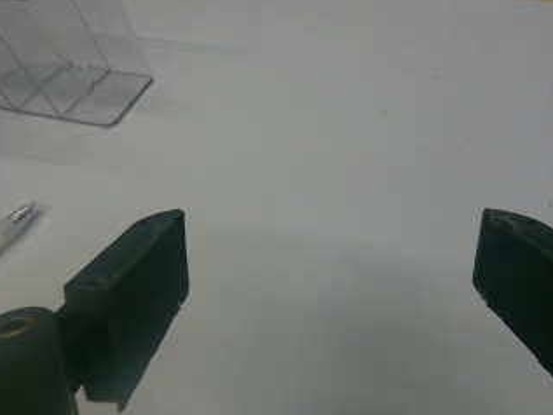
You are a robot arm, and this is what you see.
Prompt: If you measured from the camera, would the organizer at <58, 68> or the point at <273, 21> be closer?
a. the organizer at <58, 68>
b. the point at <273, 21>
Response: a. the organizer at <58, 68>

